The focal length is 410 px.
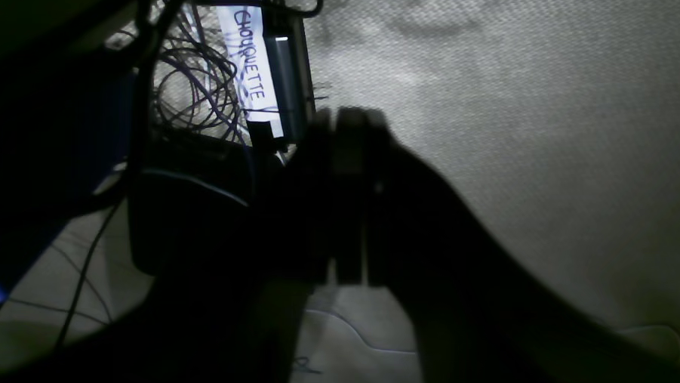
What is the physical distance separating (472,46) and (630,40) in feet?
0.810

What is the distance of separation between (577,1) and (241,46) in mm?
507

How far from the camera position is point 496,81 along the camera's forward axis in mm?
665

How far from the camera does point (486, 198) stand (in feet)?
2.659

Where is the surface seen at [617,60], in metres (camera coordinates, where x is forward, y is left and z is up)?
(0.634, -0.449, 0.211)

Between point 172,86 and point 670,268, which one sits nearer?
point 172,86

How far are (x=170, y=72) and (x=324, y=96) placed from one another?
242mm

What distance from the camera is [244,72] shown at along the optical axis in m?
0.632

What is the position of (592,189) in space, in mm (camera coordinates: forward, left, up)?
(788, -493, 5)

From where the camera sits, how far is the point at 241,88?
2.129 feet

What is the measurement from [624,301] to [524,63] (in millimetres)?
700

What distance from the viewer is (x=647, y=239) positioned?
0.864 m

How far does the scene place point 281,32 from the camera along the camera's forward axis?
59.8cm

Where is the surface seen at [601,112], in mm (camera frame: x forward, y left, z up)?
(689, -454, 138)

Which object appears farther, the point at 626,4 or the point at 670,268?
the point at 670,268

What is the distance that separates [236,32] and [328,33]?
138mm

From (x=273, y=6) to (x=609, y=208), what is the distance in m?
0.744

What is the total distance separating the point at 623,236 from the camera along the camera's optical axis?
2.821 ft

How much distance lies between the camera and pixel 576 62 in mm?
639

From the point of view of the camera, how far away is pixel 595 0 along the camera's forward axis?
1.904 feet
